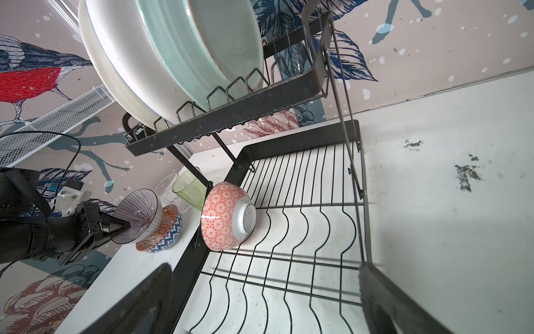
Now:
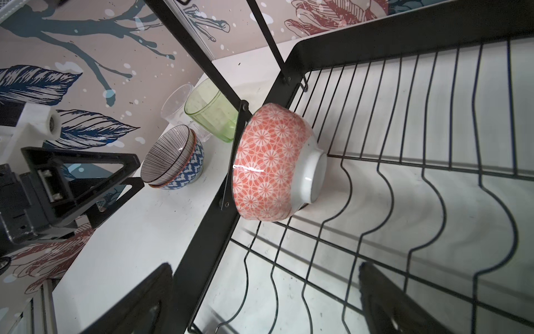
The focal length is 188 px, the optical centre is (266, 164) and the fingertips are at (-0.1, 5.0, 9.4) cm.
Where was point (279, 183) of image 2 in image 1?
[225, 220]
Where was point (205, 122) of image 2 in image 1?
[187, 197]
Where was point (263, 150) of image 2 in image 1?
[216, 204]
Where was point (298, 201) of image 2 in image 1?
[238, 231]
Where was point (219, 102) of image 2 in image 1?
[196, 183]
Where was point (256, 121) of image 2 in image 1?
[214, 190]
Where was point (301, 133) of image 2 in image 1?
[237, 195]
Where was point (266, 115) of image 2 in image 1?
[219, 187]
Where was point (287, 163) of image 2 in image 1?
[229, 209]
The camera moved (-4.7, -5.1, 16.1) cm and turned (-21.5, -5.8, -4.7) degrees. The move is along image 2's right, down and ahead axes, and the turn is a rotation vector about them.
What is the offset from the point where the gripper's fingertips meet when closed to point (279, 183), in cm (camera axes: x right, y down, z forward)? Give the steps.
Match in image 1: (225, 220)
Lens distortion: small, but non-square pixels can throw off triangulation
Depth ≈ 15.1 cm
Right of the camera = (x - centre x) × depth / focal length = (279 - 266) × 15.1 / 188 = 1.0 cm
Down from the camera = (y - centre y) × depth / focal length = (183 - 164) × 15.1 / 188 = 1.5 cm
Offset = (right, down, depth) - fingertips = (1.0, 1.5, 15.1) - (-0.1, 5.0, 9.4) = (1.1, -3.5, 5.7) cm
Between the fingers? no
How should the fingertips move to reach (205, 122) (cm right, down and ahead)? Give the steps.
Match in image 1: (187, 197)
Lens distortion: small
Without the rotation = (187, 197) rotated by (21.5, 5.8, 4.7) degrees = (208, 120)
Shift in x = 208 - 205 = 3 px, too small to triangulate
Depth ≈ 31.1 cm
Right of the camera ≈ -10.0 cm
Down from the camera ≈ -6.5 cm
Offset = (right, down, depth) - fingertips = (-10.0, -6.5, 31.1) - (-0.1, 5.0, 9.4) = (-9.9, -11.5, 21.7) cm
Between the fingers? no
